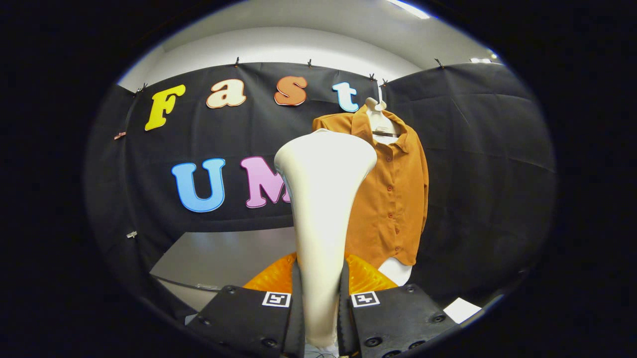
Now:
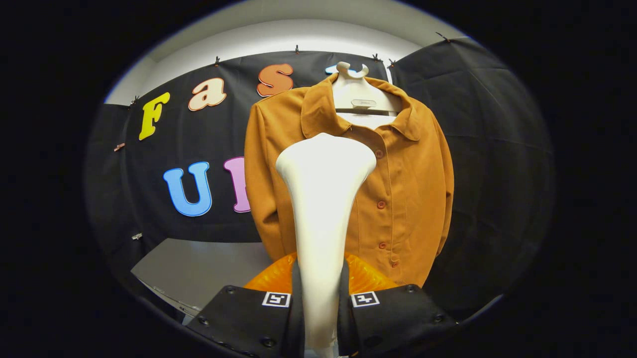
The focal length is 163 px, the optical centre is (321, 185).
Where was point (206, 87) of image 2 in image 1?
[225, 87]
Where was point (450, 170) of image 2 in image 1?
[427, 171]
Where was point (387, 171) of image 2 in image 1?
[393, 170]
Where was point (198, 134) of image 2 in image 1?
[216, 131]
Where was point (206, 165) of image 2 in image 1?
[222, 162]
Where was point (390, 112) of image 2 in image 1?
[393, 134]
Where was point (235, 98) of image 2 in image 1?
[255, 102]
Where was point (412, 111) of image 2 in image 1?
[407, 135]
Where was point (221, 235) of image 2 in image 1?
[230, 229]
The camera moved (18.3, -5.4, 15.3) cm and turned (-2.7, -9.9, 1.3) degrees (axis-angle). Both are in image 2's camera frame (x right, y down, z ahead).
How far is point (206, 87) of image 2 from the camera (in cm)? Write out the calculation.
Match in image 1: (225, 87)
Lens distortion: too large to triangulate
Estimated depth ≈ 56.1 cm
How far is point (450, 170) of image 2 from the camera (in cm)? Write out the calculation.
Match in image 1: (427, 171)
Lens distortion: too large to triangulate
Estimated depth ≈ 30.6 cm
